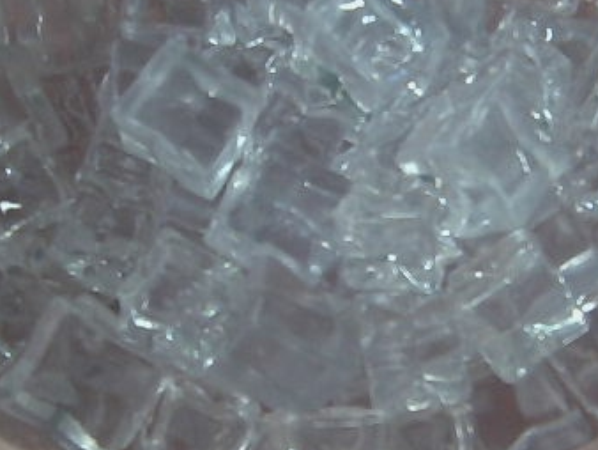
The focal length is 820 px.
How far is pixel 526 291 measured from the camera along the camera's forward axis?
160 mm

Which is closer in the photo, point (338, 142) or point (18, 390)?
point (18, 390)

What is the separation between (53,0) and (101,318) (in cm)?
8.6

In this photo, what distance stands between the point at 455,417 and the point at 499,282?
0.028 metres

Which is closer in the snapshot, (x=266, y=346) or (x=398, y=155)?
(x=266, y=346)

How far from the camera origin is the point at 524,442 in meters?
0.157

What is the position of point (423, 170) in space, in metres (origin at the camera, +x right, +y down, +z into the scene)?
(0.027, -0.011, 0.177)

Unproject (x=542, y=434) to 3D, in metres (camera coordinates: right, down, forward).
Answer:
(0.047, 0.041, 0.157)

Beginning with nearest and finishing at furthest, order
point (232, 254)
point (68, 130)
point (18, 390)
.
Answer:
point (18, 390), point (232, 254), point (68, 130)

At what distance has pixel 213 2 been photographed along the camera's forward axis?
20.8 centimetres

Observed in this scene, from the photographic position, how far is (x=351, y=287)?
0.168m

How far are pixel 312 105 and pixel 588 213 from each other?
0.066m

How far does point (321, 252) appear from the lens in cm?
17.0

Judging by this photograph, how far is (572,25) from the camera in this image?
0.199 metres

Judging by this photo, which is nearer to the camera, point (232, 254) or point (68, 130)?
point (232, 254)

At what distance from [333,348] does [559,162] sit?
0.212 feet

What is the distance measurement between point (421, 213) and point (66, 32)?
9.7cm

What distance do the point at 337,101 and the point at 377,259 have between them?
0.043 meters

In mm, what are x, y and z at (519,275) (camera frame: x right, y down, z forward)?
(44, 10, 162)

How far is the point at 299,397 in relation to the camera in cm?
15.5

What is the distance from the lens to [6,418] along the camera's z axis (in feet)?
0.430

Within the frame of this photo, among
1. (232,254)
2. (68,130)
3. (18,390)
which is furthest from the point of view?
(68,130)

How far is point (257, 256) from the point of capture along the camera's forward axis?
0.169 meters
